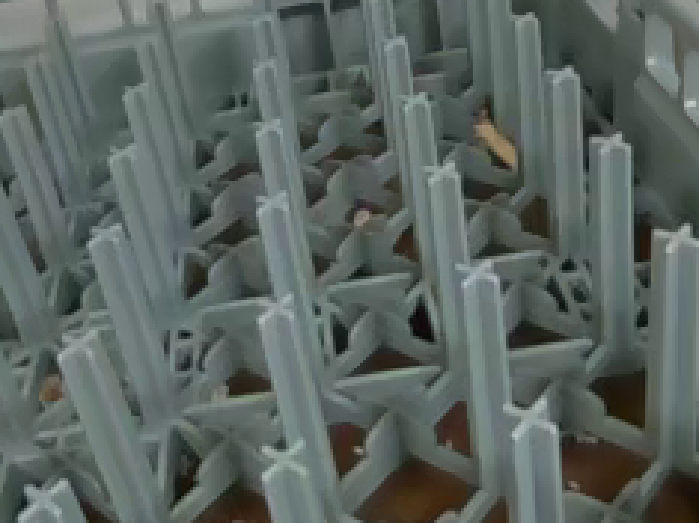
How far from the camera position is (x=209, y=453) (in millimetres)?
316

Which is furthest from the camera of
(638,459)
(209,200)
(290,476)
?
(209,200)

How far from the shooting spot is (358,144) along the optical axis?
18.52 inches

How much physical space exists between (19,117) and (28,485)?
0.491 feet

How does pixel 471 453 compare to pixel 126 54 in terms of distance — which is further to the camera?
pixel 126 54

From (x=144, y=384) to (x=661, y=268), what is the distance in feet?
0.553

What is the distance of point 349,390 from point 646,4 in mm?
193

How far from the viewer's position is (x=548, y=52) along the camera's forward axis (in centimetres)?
49.4

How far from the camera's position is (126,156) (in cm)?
35.0

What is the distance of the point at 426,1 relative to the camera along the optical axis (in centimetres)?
51.7

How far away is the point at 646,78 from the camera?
1.268 ft

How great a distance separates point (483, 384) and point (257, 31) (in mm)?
294

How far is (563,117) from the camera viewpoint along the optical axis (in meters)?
0.367

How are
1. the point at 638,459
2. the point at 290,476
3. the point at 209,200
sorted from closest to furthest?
the point at 290,476, the point at 638,459, the point at 209,200

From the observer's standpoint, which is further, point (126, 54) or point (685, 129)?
point (126, 54)

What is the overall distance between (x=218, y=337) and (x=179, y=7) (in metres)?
0.245

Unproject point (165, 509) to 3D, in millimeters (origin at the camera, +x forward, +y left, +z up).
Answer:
(288, 54, -72)

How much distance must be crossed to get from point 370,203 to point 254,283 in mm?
69

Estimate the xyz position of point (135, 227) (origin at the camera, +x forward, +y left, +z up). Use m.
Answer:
(0.357, 0.079, 0.013)

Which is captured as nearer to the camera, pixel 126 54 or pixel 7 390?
pixel 7 390

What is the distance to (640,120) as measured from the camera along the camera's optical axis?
15.69 inches

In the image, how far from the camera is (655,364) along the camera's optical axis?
10.99 inches

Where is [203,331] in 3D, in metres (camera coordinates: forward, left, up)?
(0.364, 0.055, -0.026)
